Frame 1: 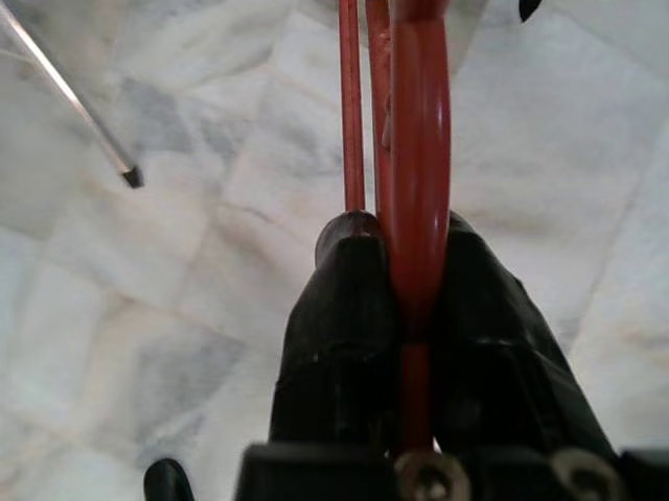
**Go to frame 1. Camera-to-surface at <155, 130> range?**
Approx. 78.0 cm

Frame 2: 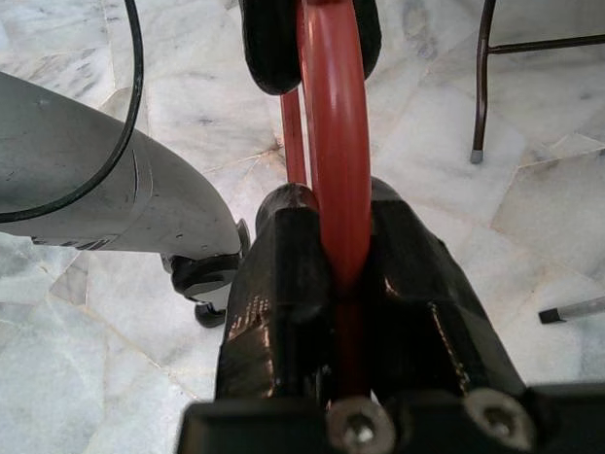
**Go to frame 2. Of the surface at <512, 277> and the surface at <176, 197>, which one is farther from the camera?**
The surface at <512, 277>

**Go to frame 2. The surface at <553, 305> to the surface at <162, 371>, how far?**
Approx. 77.6 cm

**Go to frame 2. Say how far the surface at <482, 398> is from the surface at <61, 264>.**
Approx. 111.3 cm

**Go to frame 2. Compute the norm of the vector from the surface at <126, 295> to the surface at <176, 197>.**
Approx. 72.7 cm

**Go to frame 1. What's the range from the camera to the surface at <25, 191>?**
Approx. 81.8 cm

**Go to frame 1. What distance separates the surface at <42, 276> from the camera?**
Approx. 78.1 cm

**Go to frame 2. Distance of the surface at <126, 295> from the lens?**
Approx. 91.2 cm

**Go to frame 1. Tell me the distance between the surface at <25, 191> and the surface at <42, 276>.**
Approx. 17.3 cm

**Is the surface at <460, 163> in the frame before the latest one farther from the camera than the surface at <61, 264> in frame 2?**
No

